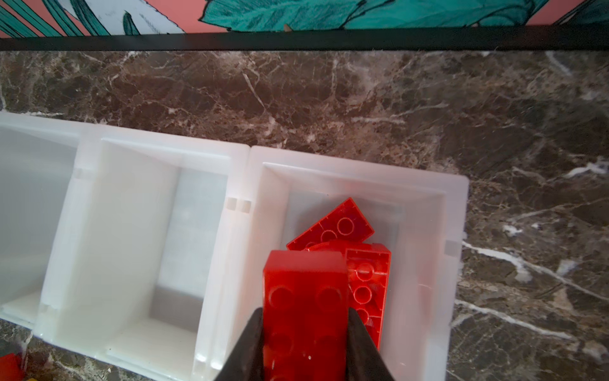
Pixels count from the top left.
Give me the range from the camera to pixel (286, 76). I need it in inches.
Pixel (286, 76) sits about 8.5 inches away.
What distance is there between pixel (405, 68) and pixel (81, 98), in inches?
Around 14.6 inches.
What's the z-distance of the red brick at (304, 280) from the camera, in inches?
I'd say 2.9 inches.
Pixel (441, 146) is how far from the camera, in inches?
Maybe 7.3 inches.
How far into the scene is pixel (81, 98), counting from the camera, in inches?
The camera is 10.3 inches from pixel (81, 98).
